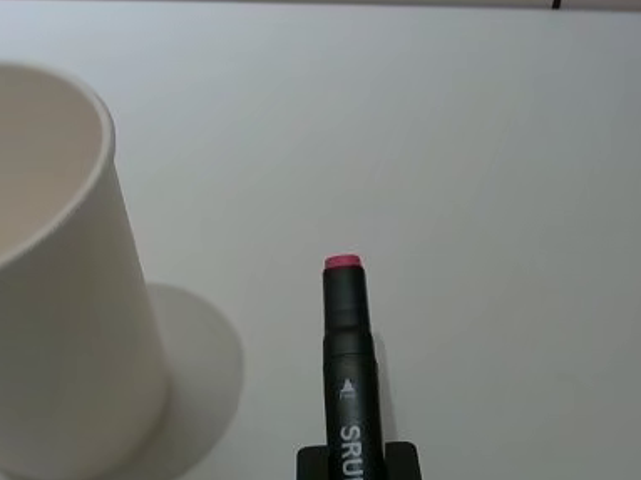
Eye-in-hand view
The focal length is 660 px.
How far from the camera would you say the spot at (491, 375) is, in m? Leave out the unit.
0.250
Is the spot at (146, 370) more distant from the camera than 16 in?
No
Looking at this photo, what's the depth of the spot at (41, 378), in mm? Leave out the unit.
173
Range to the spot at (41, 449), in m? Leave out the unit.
0.199
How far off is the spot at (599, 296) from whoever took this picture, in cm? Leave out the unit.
27.1
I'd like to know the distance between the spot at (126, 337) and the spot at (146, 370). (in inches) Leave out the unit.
1.0
